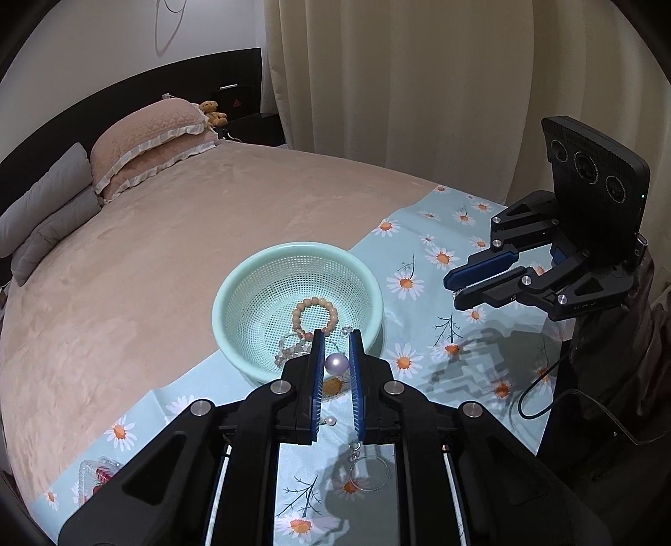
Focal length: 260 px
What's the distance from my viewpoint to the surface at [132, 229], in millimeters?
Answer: 591 millimeters
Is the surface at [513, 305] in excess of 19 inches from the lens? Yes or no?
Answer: no
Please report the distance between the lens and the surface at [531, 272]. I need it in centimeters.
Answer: 13.1 centimeters
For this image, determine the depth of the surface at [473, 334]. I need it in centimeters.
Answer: 33.9 centimeters
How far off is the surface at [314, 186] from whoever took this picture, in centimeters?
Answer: 67.9 centimeters
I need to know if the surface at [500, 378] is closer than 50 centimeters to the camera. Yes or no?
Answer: yes
